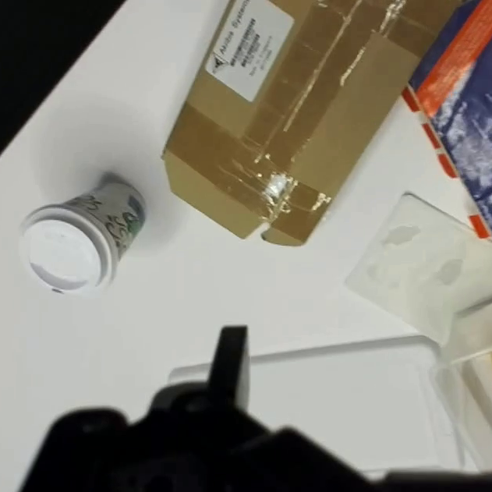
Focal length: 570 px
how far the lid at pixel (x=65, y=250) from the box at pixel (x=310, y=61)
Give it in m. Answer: ~0.269 meters.
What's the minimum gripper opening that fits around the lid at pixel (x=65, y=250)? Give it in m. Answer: ~0.085 meters.
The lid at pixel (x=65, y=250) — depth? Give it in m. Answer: ~0.510 meters.
